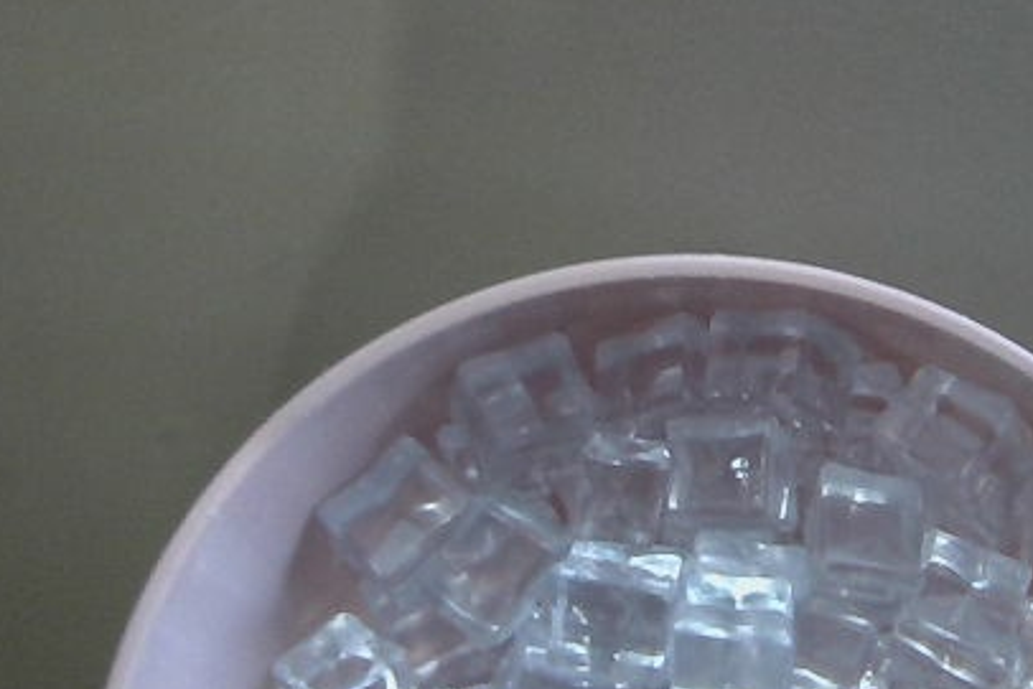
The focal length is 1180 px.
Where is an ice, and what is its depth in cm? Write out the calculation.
Pixel: (400, 504)
Edge pixels: (344, 559), (439, 464)
Apparent size = sqrt((439 - 344)**2 + (559 - 464)**2) = 134 px
True size ~ 2.7 cm
Depth = focal length * true size / apparent size = 1180 * 2.7 / 134 = 23.8 cm
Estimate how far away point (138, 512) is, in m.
0.295
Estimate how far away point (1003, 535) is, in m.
0.231
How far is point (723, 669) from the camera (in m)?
0.230
